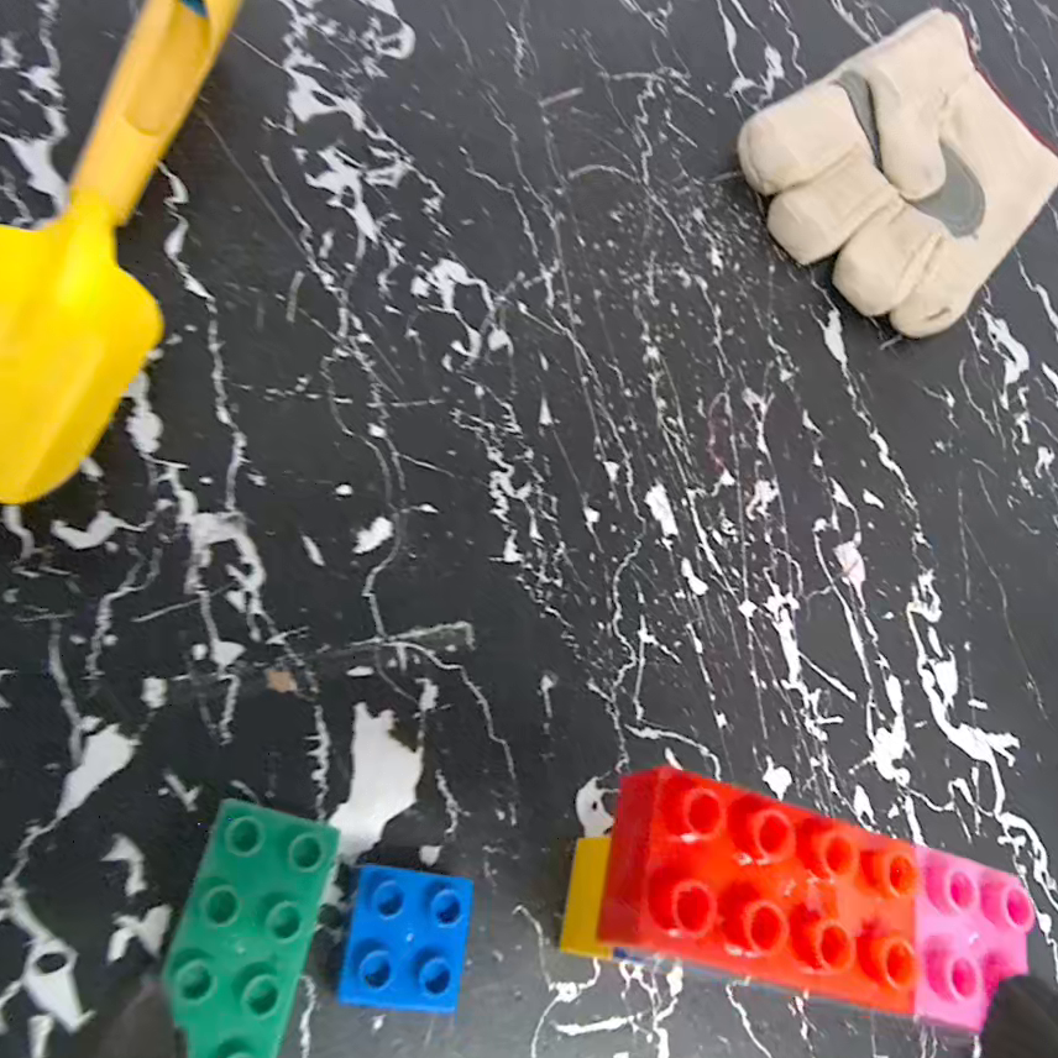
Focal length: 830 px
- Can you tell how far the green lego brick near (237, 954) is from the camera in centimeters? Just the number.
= 20.3
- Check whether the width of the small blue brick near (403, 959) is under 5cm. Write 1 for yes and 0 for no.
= 1
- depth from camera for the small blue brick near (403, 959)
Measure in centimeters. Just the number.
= 21.9
